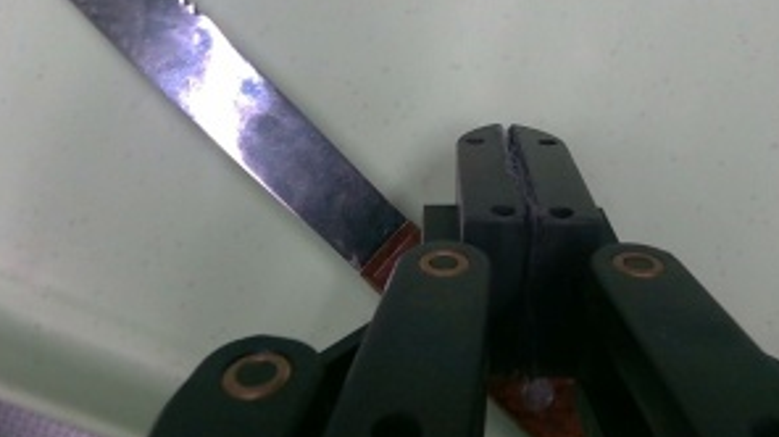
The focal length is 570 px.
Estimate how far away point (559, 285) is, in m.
0.080
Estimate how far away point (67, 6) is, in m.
0.102
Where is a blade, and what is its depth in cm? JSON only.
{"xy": [172, 43], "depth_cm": 10.5}
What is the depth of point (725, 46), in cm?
11.6
